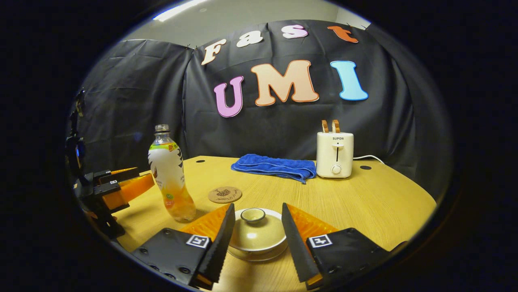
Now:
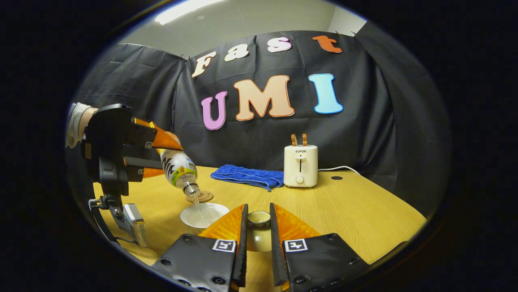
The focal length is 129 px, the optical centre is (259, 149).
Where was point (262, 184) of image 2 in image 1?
[295, 175]
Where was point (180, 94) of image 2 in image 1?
[190, 82]
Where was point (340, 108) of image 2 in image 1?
[365, 95]
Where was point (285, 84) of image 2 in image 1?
[307, 69]
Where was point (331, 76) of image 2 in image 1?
[352, 63]
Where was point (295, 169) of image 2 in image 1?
[331, 158]
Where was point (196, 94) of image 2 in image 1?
[208, 81]
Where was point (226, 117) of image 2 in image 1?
[244, 103]
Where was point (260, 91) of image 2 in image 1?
[280, 75]
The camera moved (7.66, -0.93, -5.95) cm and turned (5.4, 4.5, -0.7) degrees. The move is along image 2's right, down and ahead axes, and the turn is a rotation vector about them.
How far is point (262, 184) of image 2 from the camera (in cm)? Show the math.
Match in image 1: (295, 175)
Lens distortion: too large to triangulate
Depth ≈ 48.6 cm
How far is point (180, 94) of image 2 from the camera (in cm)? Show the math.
Match in image 1: (190, 82)
Lens distortion: too large to triangulate
Depth ≈ 104.8 cm
